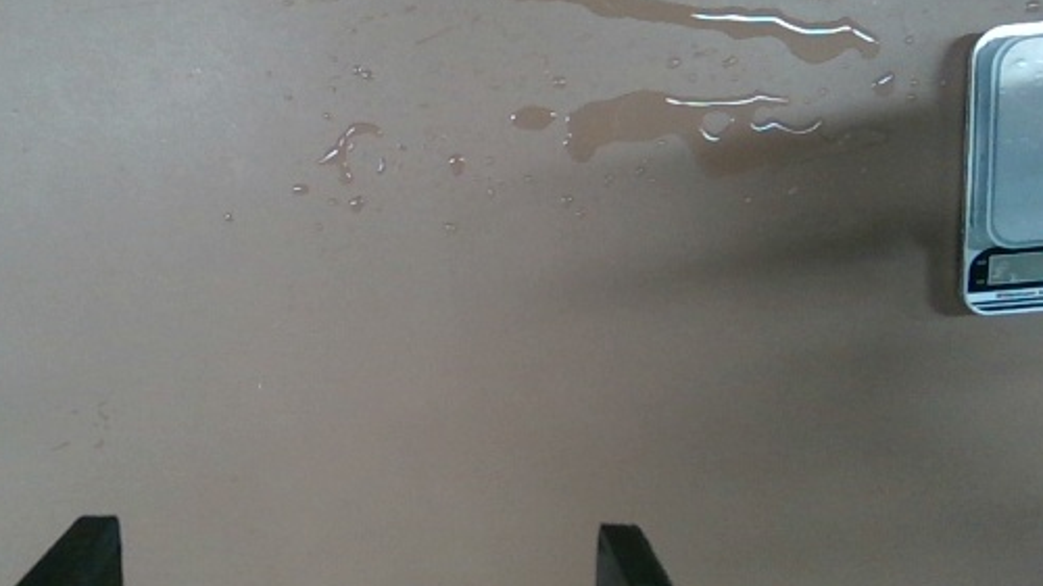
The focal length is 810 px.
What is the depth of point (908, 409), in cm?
62.0
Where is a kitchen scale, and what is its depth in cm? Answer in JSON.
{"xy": [1019, 113], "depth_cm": 53.6}
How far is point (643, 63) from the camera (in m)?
0.57
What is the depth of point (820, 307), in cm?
60.6
